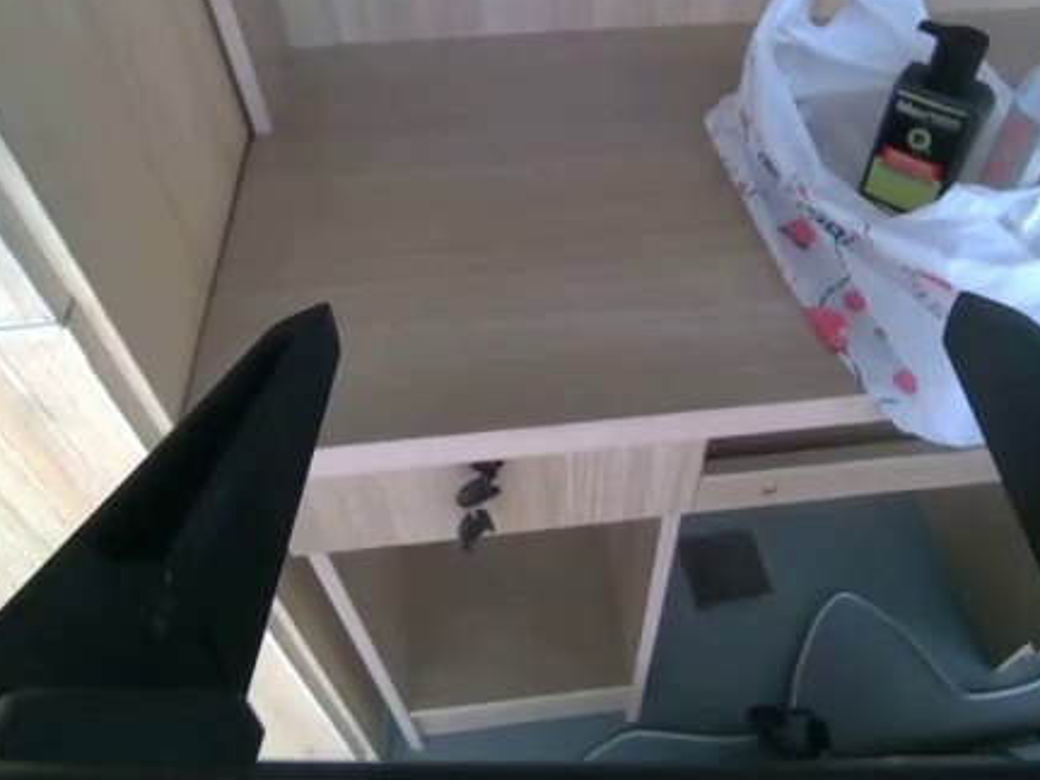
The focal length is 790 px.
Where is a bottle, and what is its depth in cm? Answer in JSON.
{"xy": [942, 102], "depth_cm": 52.7}
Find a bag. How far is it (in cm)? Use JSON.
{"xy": [879, 269], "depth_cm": 45.9}
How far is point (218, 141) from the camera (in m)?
0.575
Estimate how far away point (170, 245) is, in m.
0.474
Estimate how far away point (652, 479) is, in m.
0.549
